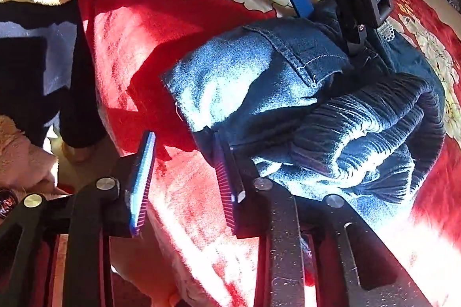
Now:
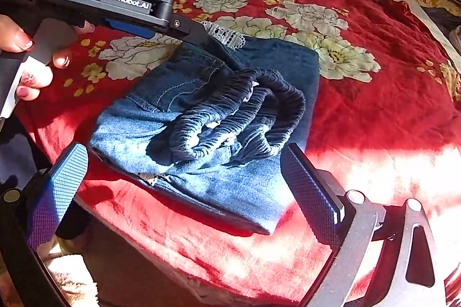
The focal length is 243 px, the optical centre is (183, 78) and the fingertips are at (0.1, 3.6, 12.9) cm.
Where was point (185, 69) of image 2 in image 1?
[332, 34]
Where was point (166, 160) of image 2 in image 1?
[279, 158]
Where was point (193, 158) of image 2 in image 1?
[329, 176]
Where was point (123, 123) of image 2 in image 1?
[235, 65]
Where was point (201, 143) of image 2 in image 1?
[345, 157]
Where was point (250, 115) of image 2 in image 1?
[401, 136]
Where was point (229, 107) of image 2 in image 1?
[387, 117]
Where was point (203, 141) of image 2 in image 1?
[347, 154]
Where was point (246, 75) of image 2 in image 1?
[413, 83]
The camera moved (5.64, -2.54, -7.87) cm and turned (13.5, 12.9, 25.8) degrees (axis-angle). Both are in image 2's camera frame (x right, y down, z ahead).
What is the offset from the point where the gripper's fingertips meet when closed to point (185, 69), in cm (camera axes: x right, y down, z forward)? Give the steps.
Same point in image 1: (332, 34)
Lens distortion: too large to triangulate
Depth ≈ 26.5 cm
Right of the camera = (x − centre x) × depth ÷ focal length = (185 − 183) × 26.5 ÷ 243 = 0.2 cm
Down from the camera = (y − centre y) × depth ÷ focal length = (69 − 78) × 26.5 ÷ 243 = -1.0 cm
Offset = (right, down, depth) − fingertips = (0.2, -1.0, 26.5) − (0.1, 3.6, 12.9) = (0.1, -4.6, 13.6) cm
If I closed now, would that point be between the fingertips? no
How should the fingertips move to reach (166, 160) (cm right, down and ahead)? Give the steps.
Same point in image 1: (279, 158)
Lens distortion: too large to triangulate
Depth ≈ 18.4 cm
Right of the camera ≈ -1.4 cm
Down from the camera ≈ 6.5 cm
Offset = (right, down, depth) − fingertips = (-1.4, 6.5, 18.4) − (0.1, 3.6, 12.9) = (-1.5, 2.9, 5.5) cm
If I closed now, would that point be between the fingertips? no
